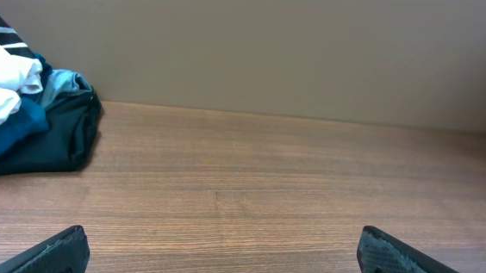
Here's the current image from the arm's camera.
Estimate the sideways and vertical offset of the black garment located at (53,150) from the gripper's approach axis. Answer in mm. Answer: 220 mm to the left, 95 mm down
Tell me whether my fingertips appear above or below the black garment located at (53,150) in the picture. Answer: below
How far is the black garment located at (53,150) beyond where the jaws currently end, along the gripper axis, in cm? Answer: 24.3 cm
